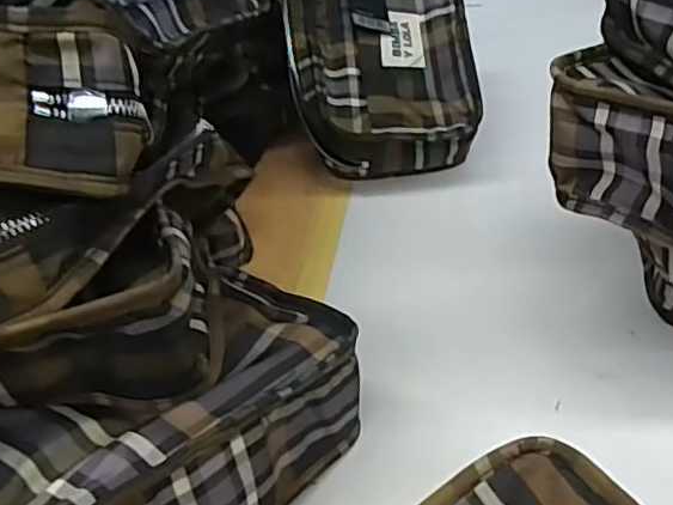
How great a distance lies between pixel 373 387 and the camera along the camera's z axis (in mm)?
380

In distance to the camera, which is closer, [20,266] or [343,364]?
[20,266]

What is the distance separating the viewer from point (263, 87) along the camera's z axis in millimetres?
613

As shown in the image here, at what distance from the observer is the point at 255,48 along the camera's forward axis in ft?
2.012

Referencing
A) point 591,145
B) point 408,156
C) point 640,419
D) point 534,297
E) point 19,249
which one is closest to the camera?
point 19,249

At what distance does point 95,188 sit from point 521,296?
269mm

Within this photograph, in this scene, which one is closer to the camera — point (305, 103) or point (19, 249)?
point (19, 249)

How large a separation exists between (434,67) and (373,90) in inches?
2.28

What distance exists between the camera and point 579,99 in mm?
287

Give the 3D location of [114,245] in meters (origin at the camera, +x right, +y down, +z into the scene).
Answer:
(-0.091, -0.002, 0.294)

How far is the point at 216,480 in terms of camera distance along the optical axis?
267mm

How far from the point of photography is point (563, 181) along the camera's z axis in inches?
12.59

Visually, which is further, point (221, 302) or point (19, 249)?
point (221, 302)

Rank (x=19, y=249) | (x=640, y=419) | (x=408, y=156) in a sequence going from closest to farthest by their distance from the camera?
1. (x=19, y=249)
2. (x=640, y=419)
3. (x=408, y=156)

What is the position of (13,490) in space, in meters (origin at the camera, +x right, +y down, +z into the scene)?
(-0.121, 0.090, 0.270)

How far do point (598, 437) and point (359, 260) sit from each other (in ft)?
0.680

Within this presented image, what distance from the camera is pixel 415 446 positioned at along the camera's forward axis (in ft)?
1.142

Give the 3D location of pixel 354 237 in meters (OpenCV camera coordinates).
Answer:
(0.014, -0.011, 0.498)

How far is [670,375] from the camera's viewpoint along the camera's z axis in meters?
0.351

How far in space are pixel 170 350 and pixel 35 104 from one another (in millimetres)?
105

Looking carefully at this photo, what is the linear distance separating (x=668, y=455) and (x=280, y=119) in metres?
0.431

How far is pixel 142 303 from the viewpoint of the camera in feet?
0.862

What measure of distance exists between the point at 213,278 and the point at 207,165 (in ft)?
0.192
